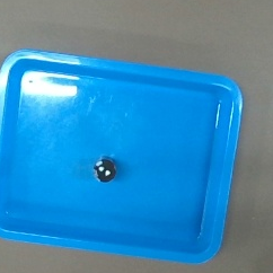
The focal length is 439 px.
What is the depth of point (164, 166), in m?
0.631
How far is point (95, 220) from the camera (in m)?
0.636
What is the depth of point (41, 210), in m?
0.633
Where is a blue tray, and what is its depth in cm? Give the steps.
Position in the image: (15, 219)
Edges: (99, 250), (125, 62)
Size in pixels = sqrt((125 - 99)^2 + (250 - 62)^2) = 190 px
True size: about 26.1 cm
Distance from the camera = focal length * true size / size in pixels = 439 * 26.1 / 190 = 60.3 cm
